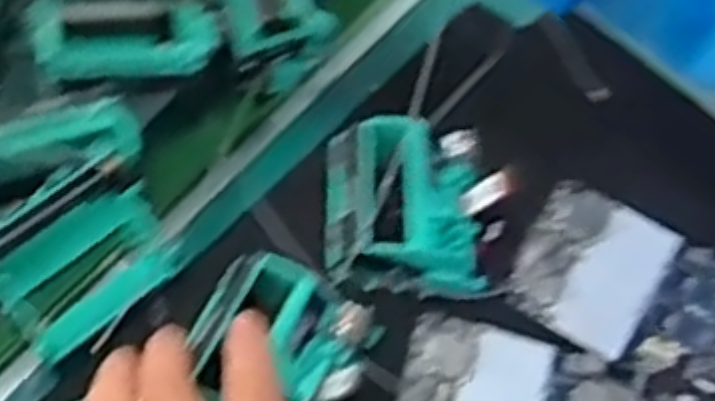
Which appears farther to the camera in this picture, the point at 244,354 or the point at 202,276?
the point at 202,276

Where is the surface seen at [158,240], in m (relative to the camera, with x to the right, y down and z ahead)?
(-0.081, 0.016, 0.460)

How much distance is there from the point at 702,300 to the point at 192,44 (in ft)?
0.775

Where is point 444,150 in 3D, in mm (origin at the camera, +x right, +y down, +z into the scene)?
(36, -21, 473)

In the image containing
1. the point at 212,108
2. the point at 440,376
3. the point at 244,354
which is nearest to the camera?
the point at 244,354

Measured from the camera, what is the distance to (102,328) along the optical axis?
44.7 cm

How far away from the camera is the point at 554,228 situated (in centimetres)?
49.2

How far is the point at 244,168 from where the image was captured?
50.4 cm

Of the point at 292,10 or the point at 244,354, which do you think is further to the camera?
the point at 292,10

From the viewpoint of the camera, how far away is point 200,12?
474mm

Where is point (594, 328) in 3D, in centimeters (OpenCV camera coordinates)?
(9.5, 5.1, 46.6)

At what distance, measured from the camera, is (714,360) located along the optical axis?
0.466 metres

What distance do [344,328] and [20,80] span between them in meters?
0.182

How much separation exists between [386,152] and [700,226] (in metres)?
0.141

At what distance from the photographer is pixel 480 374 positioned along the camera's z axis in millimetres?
452

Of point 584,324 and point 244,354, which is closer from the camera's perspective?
point 244,354

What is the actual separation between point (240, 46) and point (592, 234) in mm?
172

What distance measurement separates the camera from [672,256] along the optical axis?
1.591 feet

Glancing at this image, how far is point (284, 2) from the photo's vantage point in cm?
46.8

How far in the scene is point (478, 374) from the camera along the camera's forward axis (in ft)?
1.485

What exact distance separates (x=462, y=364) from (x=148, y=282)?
0.129 metres

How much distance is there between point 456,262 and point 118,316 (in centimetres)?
13.6

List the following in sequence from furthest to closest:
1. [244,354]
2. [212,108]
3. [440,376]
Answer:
[212,108] > [440,376] > [244,354]
